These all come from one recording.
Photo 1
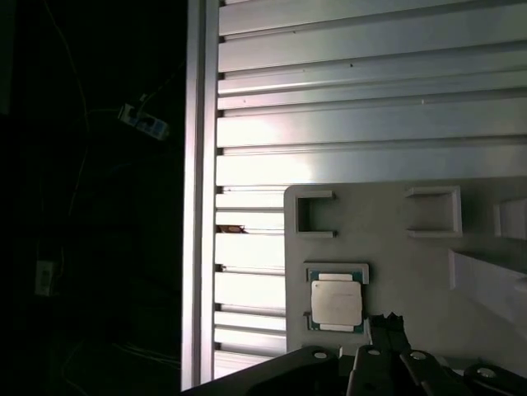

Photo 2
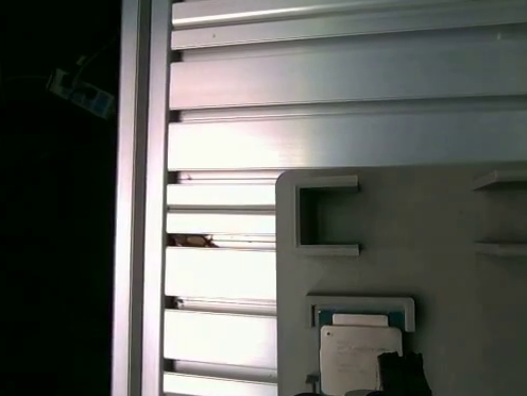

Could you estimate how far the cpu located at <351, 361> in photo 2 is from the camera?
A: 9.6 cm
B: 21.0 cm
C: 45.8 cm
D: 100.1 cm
B
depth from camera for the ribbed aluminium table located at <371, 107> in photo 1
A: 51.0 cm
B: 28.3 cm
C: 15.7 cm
B
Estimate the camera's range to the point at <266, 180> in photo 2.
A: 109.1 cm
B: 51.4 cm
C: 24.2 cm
C
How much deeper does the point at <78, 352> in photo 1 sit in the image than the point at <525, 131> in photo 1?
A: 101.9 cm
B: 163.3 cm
A
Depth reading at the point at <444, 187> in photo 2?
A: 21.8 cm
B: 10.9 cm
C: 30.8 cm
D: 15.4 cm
A
